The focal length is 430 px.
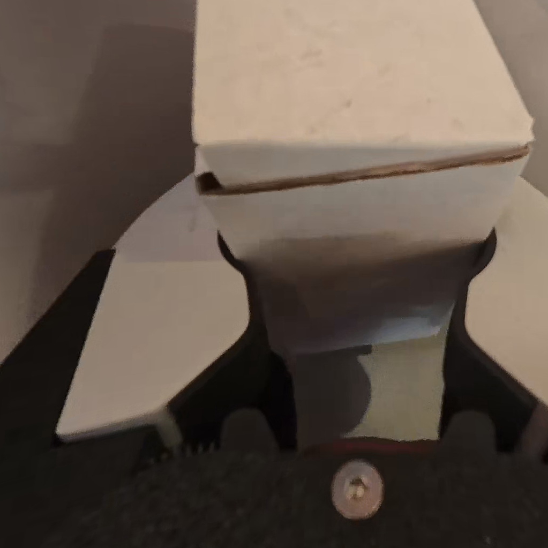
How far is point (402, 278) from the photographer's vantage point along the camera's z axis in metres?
0.099

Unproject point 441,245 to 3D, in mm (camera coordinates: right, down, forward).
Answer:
(35, -6, 85)

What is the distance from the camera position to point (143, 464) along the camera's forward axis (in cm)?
6.7

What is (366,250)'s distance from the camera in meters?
0.086

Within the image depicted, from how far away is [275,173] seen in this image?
0.065m

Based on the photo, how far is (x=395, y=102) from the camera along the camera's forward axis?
0.197 ft

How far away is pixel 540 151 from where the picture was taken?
0.230 metres

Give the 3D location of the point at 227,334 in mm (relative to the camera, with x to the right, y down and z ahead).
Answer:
(-6, 9, 77)

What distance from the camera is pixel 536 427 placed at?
0.061 m

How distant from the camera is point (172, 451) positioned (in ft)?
0.243

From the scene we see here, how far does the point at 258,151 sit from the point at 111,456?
0.044 meters

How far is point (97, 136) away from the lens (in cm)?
20.0

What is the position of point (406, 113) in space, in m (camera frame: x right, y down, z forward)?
(0.020, -0.024, 0.059)
